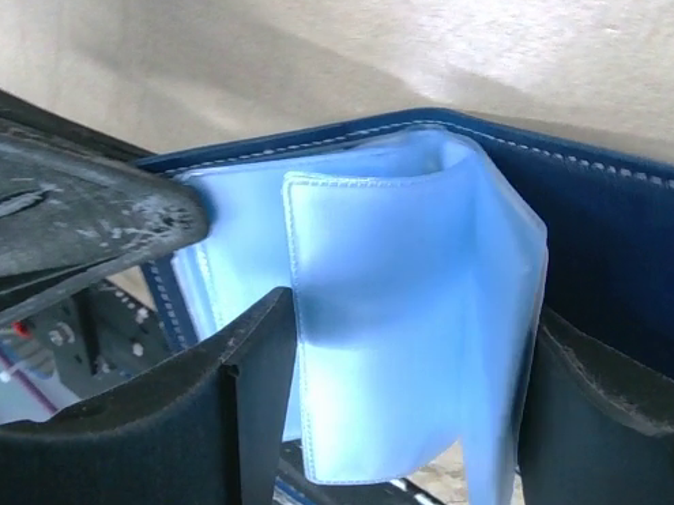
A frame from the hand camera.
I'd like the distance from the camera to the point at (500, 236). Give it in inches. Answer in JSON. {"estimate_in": 4.7}
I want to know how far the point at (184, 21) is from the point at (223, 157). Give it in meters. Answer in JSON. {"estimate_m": 0.064}
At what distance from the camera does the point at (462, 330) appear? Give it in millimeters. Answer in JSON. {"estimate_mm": 149}
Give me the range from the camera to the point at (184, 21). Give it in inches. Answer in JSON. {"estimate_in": 7.3}
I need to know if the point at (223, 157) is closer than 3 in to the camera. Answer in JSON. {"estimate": false}
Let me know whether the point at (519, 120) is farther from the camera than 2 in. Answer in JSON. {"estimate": true}
